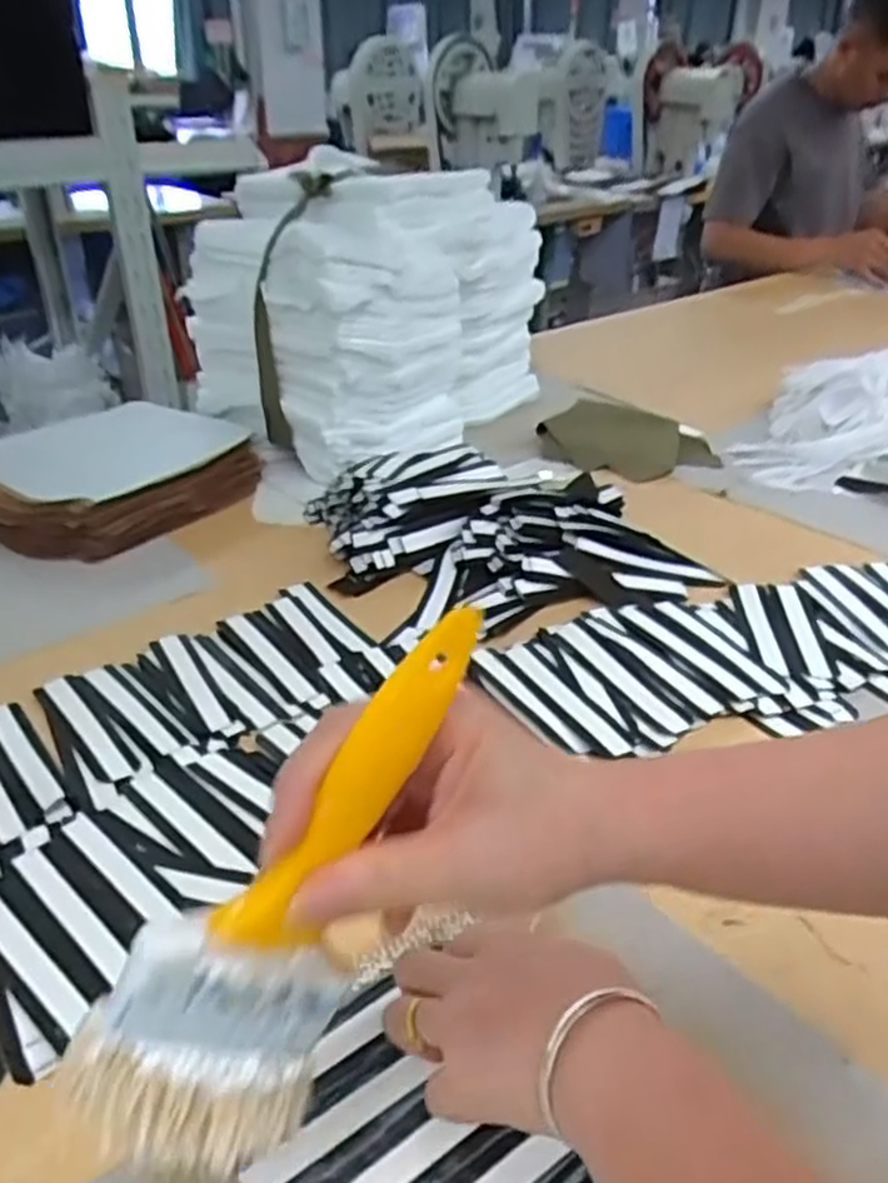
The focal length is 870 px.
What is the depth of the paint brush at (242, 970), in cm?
26.1
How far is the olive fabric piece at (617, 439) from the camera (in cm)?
104.0
